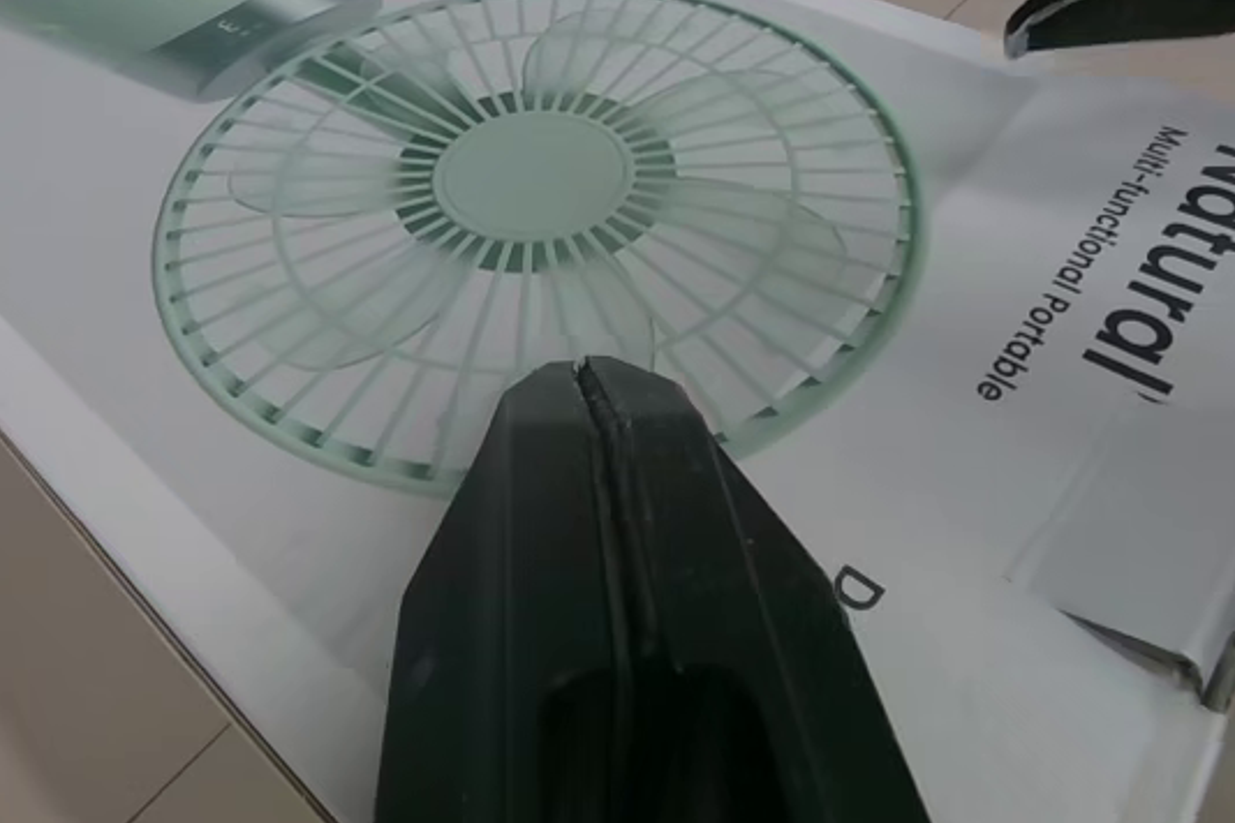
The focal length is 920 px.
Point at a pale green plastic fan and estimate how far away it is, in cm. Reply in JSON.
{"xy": [486, 186], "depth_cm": 13.5}
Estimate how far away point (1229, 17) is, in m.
0.122
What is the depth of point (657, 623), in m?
0.062
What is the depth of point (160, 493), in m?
0.104
